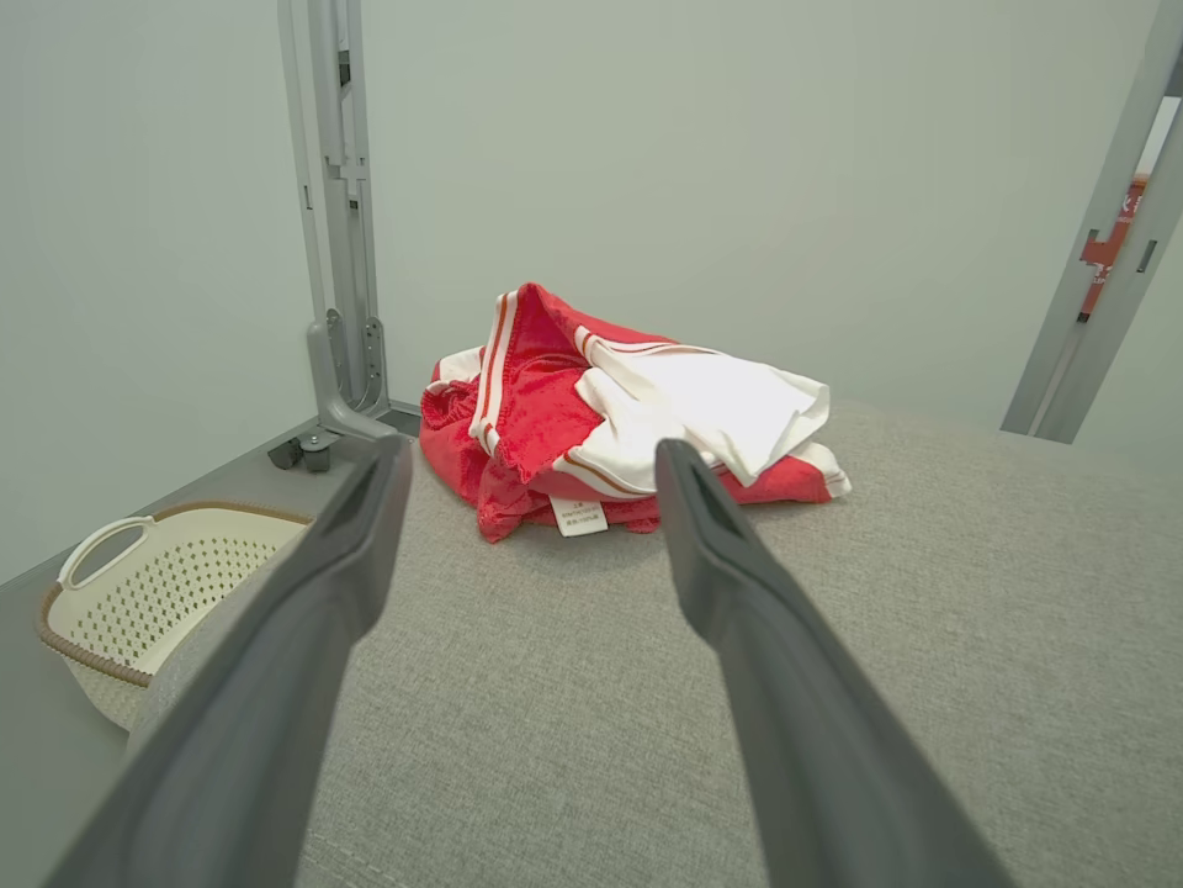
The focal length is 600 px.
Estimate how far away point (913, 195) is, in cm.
69.0
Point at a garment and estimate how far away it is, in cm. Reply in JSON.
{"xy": [555, 405], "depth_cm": 37.2}
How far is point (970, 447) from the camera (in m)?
0.443
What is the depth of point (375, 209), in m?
1.006
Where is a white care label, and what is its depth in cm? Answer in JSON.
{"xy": [582, 519], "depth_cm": 31.6}
